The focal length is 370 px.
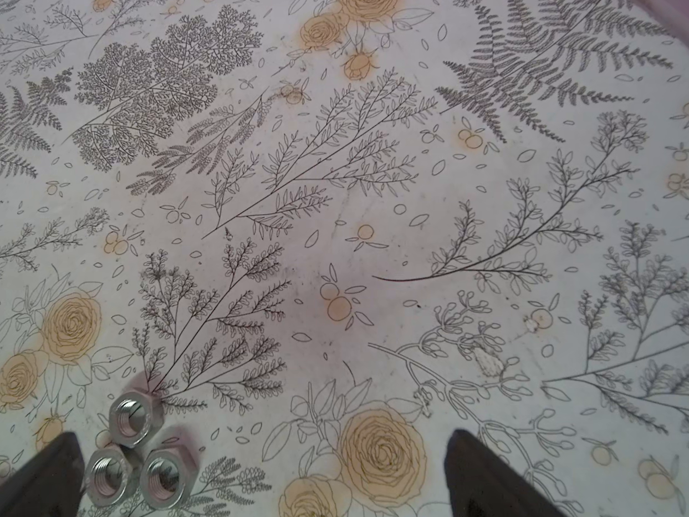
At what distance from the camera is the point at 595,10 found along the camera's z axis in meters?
0.258

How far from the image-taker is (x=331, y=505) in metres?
0.179

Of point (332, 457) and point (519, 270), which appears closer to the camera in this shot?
point (332, 457)

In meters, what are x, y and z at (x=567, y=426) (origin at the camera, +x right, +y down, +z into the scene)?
(0.094, 0.068, 0.192)

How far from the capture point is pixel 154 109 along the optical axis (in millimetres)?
239

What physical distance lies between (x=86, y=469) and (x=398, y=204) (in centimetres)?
20.8

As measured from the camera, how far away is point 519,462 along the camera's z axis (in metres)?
0.187

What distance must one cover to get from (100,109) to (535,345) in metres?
0.302

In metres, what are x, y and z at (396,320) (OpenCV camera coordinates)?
(0.024, 0.029, 0.203)

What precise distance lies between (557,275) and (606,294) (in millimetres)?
21

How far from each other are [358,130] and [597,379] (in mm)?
165

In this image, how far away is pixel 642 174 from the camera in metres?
0.227

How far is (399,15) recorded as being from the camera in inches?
10.20

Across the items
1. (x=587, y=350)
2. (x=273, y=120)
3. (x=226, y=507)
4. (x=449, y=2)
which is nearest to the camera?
(x=226, y=507)

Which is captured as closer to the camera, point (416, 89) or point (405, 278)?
point (405, 278)

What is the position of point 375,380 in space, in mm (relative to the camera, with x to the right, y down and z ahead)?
(13, 56, 194)

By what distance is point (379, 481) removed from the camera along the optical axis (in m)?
0.182

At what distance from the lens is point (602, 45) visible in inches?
9.84

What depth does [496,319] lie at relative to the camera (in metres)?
0.204

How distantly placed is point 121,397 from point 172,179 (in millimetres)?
125

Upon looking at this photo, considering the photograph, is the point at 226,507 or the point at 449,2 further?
the point at 449,2

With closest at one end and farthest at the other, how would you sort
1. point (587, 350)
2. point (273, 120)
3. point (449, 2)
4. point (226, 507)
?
point (226, 507) → point (587, 350) → point (273, 120) → point (449, 2)

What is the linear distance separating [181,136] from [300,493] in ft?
0.682
